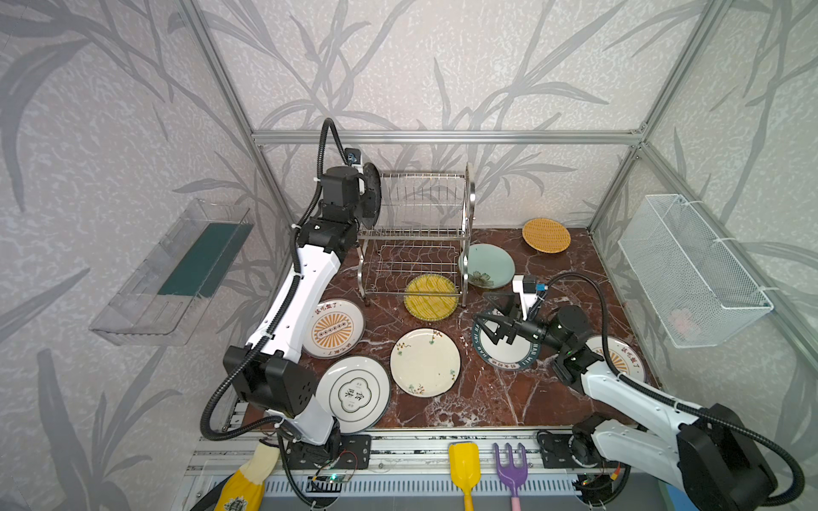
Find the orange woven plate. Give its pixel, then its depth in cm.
(547, 236), 121.3 cm
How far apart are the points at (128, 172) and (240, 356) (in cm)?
46.2
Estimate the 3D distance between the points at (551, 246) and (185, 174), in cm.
113.6
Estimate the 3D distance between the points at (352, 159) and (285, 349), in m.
0.375
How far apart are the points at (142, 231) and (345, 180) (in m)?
0.441
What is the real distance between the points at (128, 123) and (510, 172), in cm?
99.5
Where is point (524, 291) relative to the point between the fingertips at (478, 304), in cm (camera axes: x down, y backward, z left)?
-3.8, 7.2, -8.6
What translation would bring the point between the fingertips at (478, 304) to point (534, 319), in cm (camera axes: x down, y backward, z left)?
2.5, 5.1, -11.4
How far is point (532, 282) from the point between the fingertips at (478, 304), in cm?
14.2
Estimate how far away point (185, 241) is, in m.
0.744
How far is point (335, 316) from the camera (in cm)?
99.7
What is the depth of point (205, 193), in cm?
80.9
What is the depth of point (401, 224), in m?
1.288
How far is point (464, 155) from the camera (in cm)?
105.3
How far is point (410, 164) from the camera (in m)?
1.073
